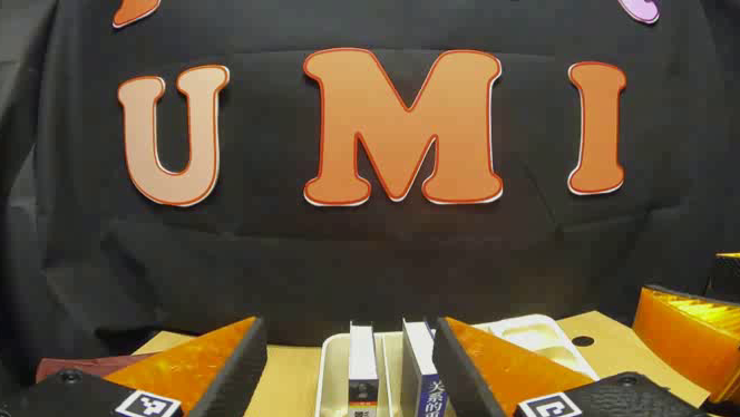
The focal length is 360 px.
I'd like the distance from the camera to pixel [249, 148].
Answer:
64.5cm
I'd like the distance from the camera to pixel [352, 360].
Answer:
37.3cm
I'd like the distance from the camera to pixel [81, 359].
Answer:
55.2cm
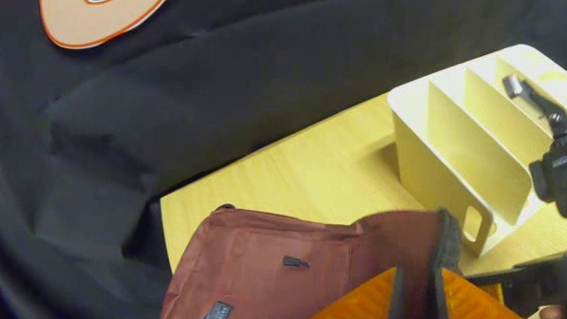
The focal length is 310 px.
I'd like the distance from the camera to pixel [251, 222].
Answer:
44.2cm
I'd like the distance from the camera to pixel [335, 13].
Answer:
47.5cm
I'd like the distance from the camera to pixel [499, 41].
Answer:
64.1cm
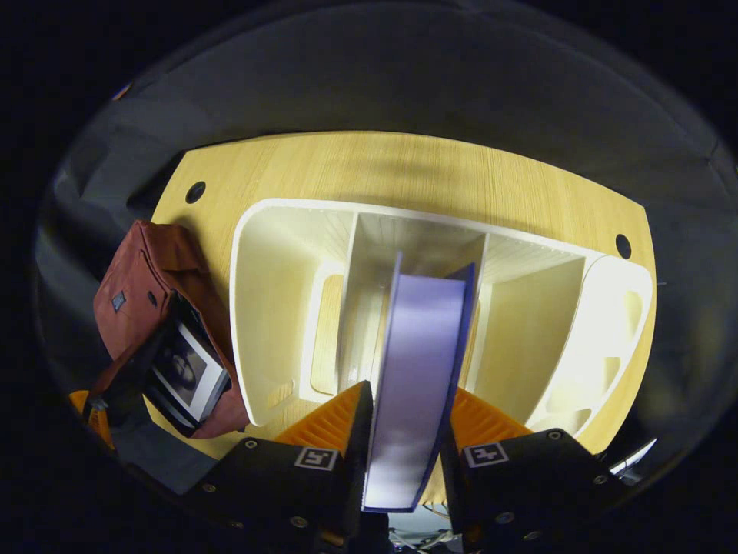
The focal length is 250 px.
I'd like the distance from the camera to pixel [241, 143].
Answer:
38.5cm
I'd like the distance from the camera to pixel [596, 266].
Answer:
11.8cm
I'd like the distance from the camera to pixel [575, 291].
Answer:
13.1cm
